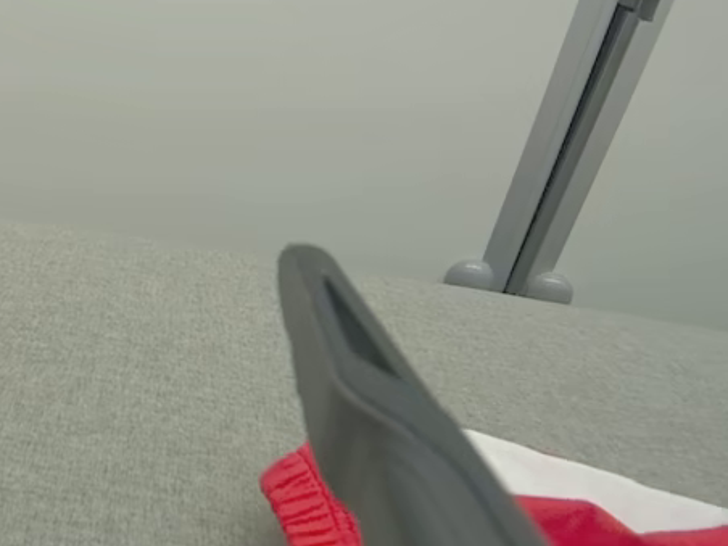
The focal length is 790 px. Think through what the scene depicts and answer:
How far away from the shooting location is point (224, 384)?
308mm

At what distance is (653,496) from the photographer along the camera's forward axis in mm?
290

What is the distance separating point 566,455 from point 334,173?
0.413 meters

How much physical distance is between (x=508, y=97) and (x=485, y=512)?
0.637 metres

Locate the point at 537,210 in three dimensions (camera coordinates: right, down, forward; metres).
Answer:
(0.148, -0.057, 0.755)

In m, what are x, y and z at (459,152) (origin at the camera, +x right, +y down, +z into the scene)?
(0.078, -0.102, 0.700)

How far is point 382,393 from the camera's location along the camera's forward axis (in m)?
0.084

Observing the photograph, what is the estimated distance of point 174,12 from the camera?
60.7cm

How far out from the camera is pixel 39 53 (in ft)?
1.998

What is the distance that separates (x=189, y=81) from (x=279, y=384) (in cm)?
39.5

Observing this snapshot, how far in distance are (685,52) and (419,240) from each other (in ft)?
0.824

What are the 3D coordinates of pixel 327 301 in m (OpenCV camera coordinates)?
(-0.004, 0.003, 0.095)

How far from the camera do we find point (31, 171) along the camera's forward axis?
0.660m

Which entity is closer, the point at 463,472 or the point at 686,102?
the point at 463,472

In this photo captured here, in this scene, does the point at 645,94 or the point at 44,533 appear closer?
the point at 44,533

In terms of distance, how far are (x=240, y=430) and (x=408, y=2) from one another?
44.4 cm

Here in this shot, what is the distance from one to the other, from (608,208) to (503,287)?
111 millimetres

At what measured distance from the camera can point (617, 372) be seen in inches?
15.72

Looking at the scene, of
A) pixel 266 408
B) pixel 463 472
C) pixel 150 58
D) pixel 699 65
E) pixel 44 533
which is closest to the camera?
pixel 463 472

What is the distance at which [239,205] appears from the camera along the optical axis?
700mm

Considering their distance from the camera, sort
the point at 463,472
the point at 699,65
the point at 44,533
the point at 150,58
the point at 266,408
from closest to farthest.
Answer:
1. the point at 463,472
2. the point at 44,533
3. the point at 266,408
4. the point at 150,58
5. the point at 699,65

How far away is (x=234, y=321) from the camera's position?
35.4cm

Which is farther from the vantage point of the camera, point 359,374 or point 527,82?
point 527,82
